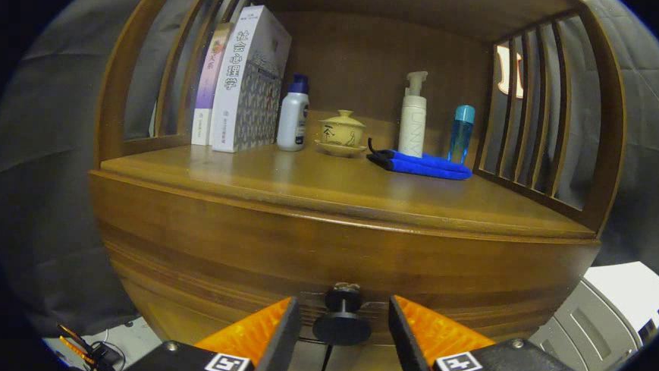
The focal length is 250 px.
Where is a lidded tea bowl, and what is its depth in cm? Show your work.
Location: (341, 133)
Endpoints: (318, 133), (364, 133)
Span in the image = 364 - 318 = 46 px
True span: about 7.2 cm
Depth = focal length * true span / span in the image = 250 * 7.2 / 46 = 39.1 cm
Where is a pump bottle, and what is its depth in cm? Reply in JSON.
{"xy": [413, 115], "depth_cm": 38.7}
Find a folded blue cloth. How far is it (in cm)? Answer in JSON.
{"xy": [419, 165], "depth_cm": 33.0}
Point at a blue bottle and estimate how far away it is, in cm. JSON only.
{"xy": [460, 133], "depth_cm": 38.1}
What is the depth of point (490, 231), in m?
0.15
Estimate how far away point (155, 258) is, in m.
0.16
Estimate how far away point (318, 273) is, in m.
0.15
